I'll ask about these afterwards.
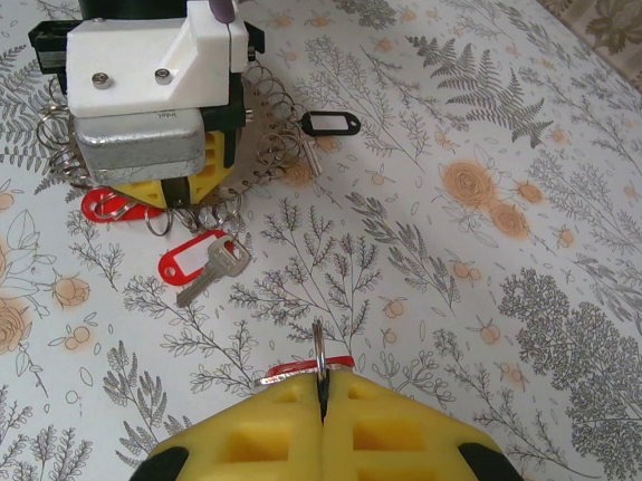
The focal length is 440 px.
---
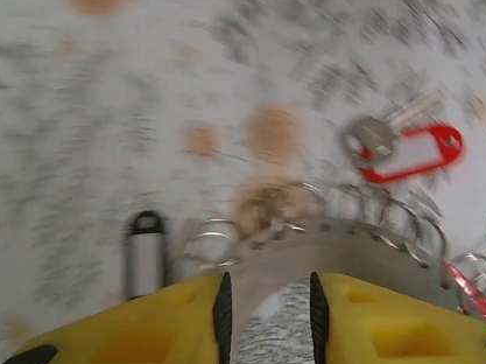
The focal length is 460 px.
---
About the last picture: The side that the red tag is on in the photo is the right.
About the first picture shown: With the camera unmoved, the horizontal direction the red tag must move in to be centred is right.
